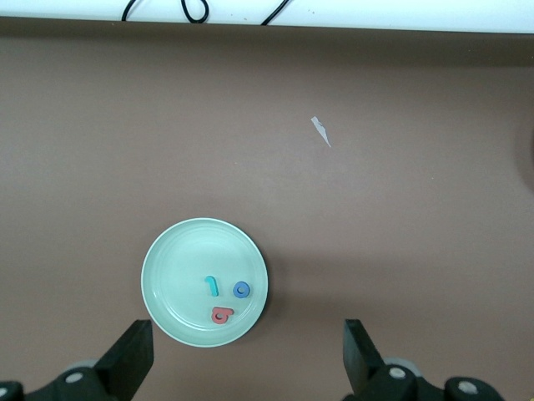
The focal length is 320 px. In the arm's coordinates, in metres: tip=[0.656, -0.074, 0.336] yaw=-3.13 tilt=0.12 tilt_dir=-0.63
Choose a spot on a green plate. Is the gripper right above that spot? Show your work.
Green plate: at (175, 267)
Where the gripper would land: (284, 239)
Gap right in the image ≈ -0.176 m
Gap up in the image ≈ -0.043 m
Image right, in the arm's axes = (cos(yaw), sin(yaw)) = (cos(-3.13), sin(-3.13)) = (-1.000, -0.012)
Image up, in the arm's axes = (-sin(yaw), cos(yaw)) = (0.012, -1.000)
Move = gap right × image right + gap up × image up = -0.176 × (-1.000, -0.012) + (-0.043) × (0.012, -1.000) = (0.175, 0.045) m
New position = tip + move = (0.656, -0.074) + (0.175, 0.045) = (0.831, -0.029) m
Distance to move = √(0.175² + 0.045²) = 0.181 m
Lined up (within 0.02 m)? 0.181 ≥ 0.02, so no
